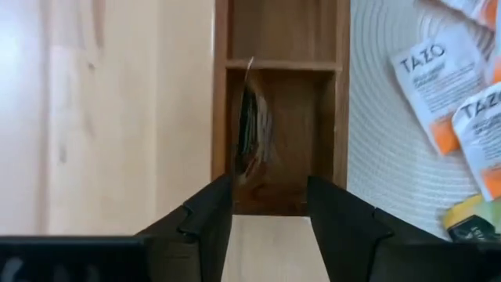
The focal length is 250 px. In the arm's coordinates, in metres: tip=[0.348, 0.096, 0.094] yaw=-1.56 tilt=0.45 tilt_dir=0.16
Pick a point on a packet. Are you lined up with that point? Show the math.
Packet: pixel (252, 135)
Where the gripper would land: (274, 179)
Error right in the picture ~ -0.014 m
Error up in the picture ~ 0.029 m
Picture right, in the arm's axes = (cos(yaw), sin(yaw)) = (cos(-1.56), sin(-1.56)) = (0.011, -1.000)
Picture up, in the arm's axes = (-sin(yaw), cos(yaw)) = (1.000, 0.011)
Move = error right * picture right + error up * picture up = -0.014 * (0.011, -1.000) + 0.029 * (1.000, 0.011) = (0.029, 0.014) m
Goal = tip + move = (0.348, 0.096) + (0.029, 0.014) = (0.377, 0.110) m
Distance to move = sqrt(0.029**2 + 0.014**2) = 0.032 m
Lined up (within 0.02 m)? 0.032 >= 0.02, so no
